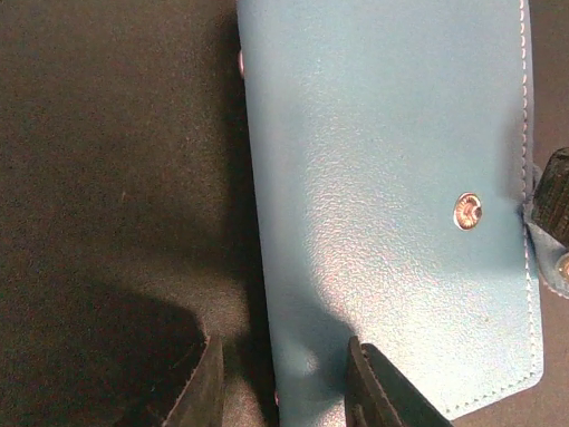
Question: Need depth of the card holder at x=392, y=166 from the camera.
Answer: 3.7 in

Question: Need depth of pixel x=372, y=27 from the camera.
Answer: 3.5 in

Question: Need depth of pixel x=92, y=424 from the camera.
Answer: 3.5 in

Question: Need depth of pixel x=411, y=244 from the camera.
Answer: 3.9 in

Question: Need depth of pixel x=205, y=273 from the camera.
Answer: 3.8 in

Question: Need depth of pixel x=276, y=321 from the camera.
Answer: 3.5 in

